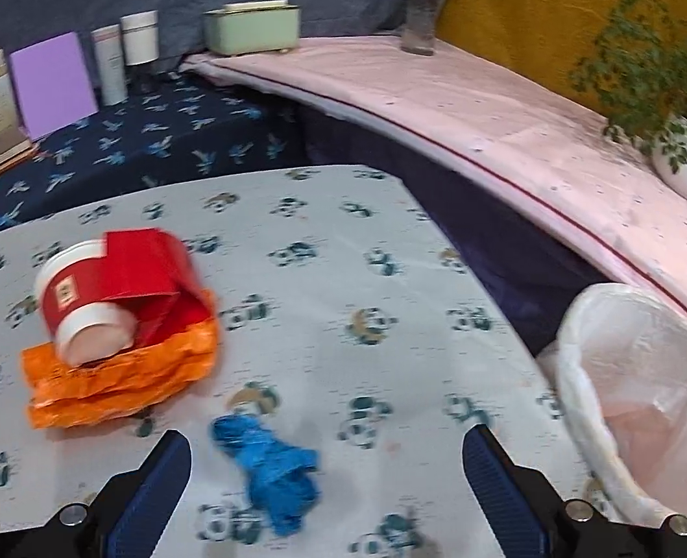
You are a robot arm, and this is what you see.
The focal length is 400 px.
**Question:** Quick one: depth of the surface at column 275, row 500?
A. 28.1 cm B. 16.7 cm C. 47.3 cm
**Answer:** B.

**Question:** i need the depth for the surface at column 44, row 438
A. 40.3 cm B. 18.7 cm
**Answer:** B.

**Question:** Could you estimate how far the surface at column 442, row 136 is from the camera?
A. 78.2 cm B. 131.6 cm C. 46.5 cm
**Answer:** C.

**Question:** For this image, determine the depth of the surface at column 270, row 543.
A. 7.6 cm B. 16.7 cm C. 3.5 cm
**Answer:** B.

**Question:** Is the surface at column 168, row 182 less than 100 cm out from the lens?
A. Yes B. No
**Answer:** A.

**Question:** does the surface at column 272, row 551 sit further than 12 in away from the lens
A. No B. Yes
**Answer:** A.

